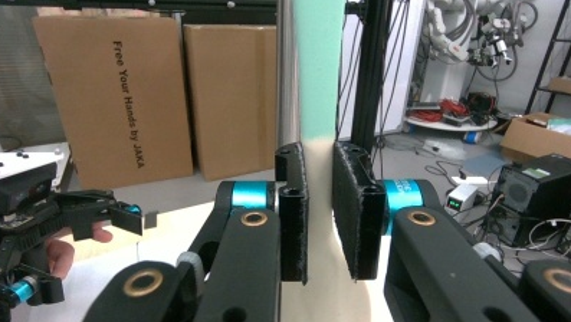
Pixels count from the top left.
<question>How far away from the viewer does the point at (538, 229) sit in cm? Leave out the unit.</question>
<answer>147</answer>
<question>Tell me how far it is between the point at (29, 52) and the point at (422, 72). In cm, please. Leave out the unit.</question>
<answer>319</answer>
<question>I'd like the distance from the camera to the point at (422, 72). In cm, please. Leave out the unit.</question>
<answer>300</answer>
